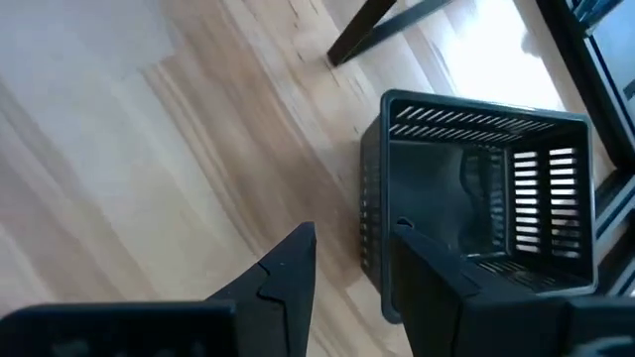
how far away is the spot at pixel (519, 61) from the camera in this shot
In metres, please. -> approximately 0.268 m
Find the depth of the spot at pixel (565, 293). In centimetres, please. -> approximately 20.0 cm
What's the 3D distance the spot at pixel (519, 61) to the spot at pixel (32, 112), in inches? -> approximately 13.1 in
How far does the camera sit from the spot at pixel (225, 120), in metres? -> approximately 0.185 m
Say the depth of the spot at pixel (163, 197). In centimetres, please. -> approximately 17.1 cm
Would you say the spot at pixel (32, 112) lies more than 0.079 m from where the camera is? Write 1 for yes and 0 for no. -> 1
